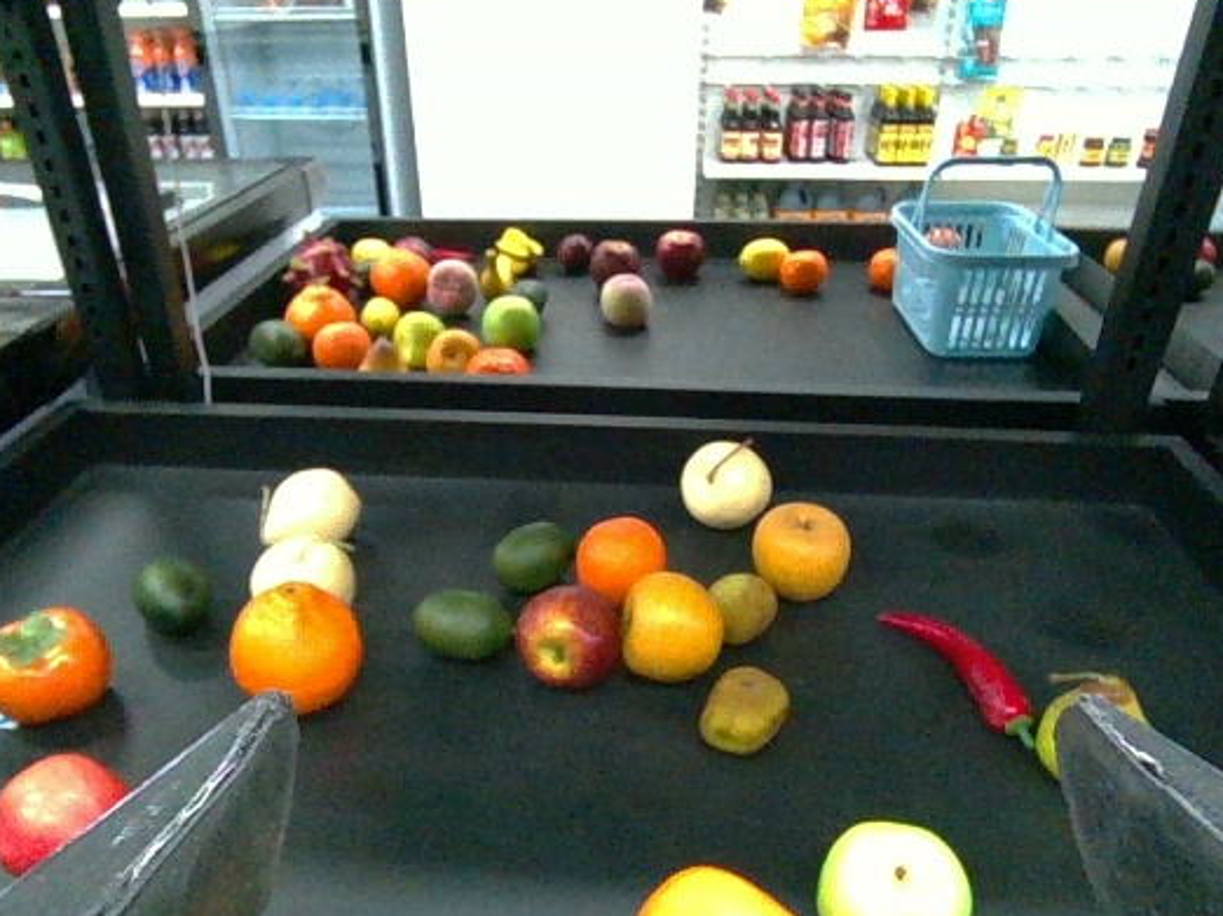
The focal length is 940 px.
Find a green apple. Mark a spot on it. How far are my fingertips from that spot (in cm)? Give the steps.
Where the fingertips would meet: pixel (665, 729), depth ~ 10.0 cm
Green apple: pixel (896, 898), depth ~ 50.3 cm
Forward = object depth - fingertip depth = 50.3 - 10.0 = 40.3 cm
Right of the fingertips ~ 15.7 cm
Down from the fingertips ~ 18.3 cm
Straight-line distance = sqrt(forward**2 + right**2 + down**2) = sqrt(40.3**2 + 15.7**2 + 18.3**2) = 47.0 cm
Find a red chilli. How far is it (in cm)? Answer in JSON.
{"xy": [964, 668], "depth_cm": 73.6}
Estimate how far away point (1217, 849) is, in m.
0.077
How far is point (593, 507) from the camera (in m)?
0.986
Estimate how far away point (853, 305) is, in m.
1.620
